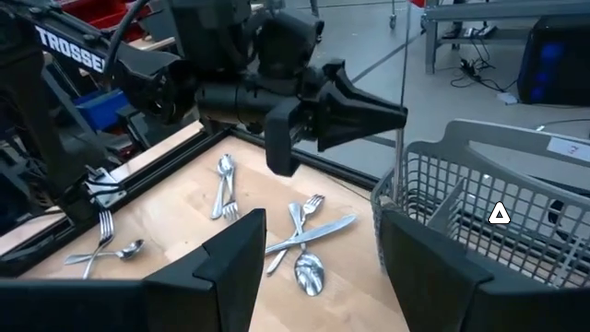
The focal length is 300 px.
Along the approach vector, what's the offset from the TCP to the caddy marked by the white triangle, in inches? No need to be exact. 7
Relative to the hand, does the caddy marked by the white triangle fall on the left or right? right
